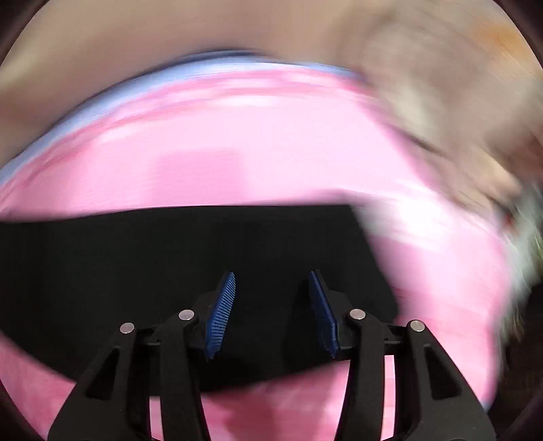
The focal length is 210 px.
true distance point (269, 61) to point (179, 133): 253 mm
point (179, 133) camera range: 255 mm
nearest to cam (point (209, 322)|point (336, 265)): Point (209, 322)
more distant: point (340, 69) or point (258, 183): Point (340, 69)
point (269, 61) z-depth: 336 mm
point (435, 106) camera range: 197 mm
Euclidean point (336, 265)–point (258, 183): 107 mm
